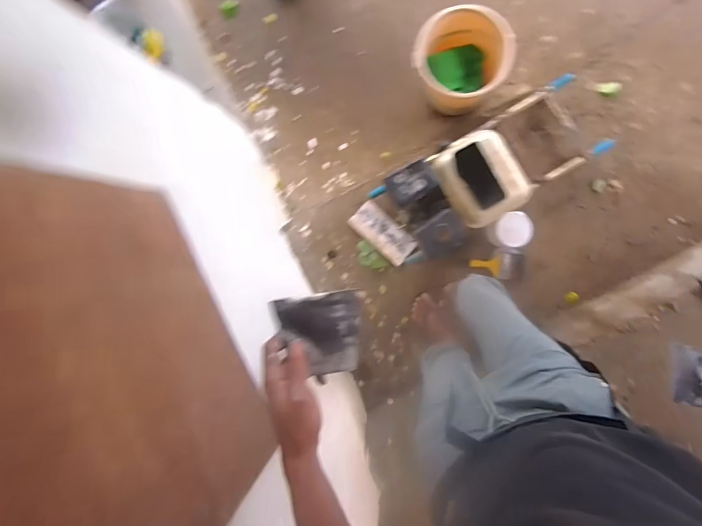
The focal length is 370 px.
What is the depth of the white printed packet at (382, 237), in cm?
139.5
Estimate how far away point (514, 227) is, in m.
1.230
